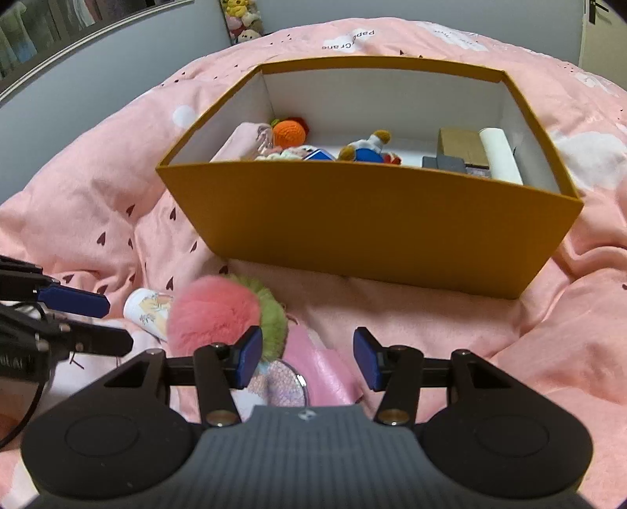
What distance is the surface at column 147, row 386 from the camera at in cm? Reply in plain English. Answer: The camera is 6.4 centimetres from the surface at column 147, row 386.
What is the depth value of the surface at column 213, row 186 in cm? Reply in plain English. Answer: That's 19.5 centimetres.
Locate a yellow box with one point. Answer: column 372, row 231
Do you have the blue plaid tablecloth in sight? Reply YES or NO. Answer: NO
